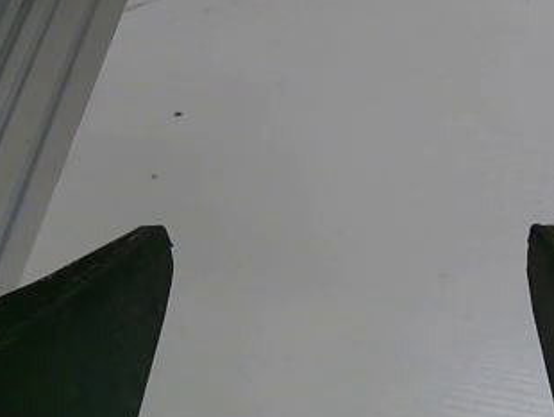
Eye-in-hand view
- shallower of the spot at (58, 219) and the spot at (20, 2): spot at (58, 219)
- shallower of the spot at (365, 301) and the spot at (158, 42): spot at (365, 301)
- shallower of the spot at (408, 278) and the spot at (272, 67): spot at (408, 278)
